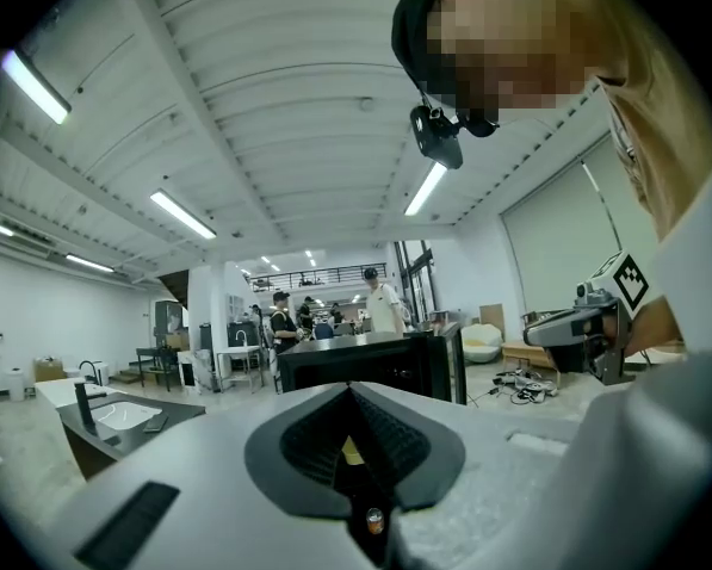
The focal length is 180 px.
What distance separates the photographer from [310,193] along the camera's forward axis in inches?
95.03

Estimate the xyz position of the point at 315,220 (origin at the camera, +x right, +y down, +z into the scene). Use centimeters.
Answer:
(-72.9, -118.2, 312.2)

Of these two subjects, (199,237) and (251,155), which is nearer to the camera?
(251,155)

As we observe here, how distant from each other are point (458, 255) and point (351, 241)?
8.325 feet

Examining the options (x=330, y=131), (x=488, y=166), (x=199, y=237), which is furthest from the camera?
(x=199, y=237)

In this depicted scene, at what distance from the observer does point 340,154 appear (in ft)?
5.955

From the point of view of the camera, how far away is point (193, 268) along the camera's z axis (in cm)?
338.5

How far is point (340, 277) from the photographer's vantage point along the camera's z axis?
18.228ft

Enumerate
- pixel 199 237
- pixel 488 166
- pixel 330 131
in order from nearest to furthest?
pixel 330 131, pixel 488 166, pixel 199 237

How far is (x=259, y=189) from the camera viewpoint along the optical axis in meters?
2.099

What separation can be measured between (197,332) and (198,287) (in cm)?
103.2

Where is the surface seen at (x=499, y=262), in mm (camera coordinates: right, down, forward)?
(2677, -432, 2871)

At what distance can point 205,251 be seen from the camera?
130.28 inches

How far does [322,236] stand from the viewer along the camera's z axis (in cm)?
378.0

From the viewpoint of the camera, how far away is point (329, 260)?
544.7 cm

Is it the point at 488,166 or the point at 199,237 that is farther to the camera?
the point at 199,237

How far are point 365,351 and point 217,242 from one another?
409.7cm

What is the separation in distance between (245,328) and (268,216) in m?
2.346

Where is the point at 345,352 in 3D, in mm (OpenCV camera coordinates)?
(-26, 165, 423)

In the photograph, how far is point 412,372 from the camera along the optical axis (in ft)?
1.467

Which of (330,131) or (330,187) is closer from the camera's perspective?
(330,131)

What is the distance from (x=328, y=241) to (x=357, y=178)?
1.738m

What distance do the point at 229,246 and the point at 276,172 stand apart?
94.09 inches
